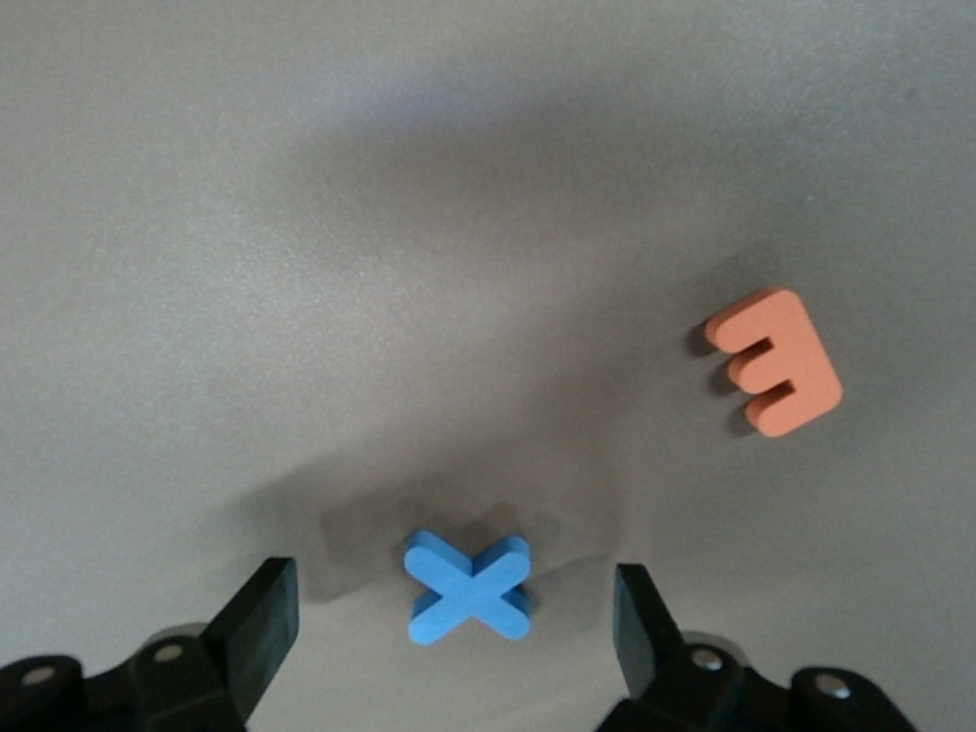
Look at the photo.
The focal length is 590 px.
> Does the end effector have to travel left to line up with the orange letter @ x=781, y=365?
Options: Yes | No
No
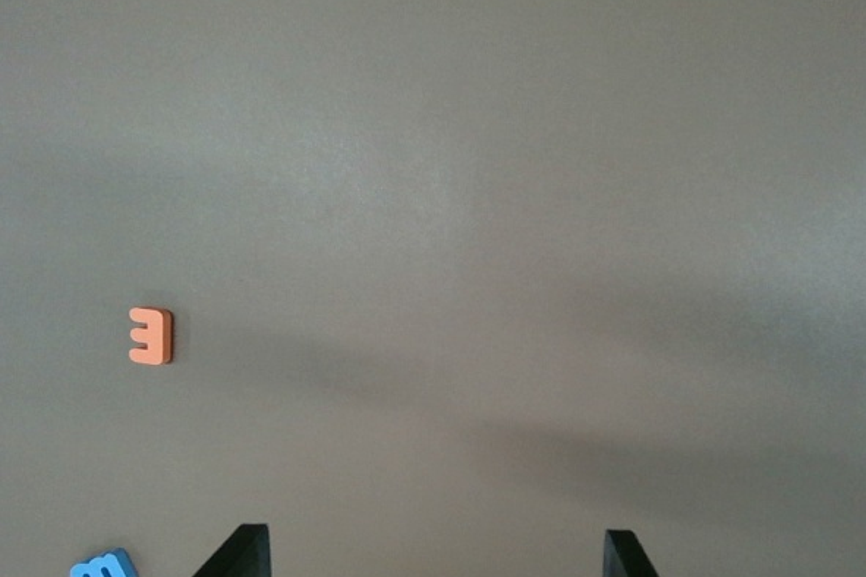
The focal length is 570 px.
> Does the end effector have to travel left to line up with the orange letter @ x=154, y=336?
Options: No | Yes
Yes
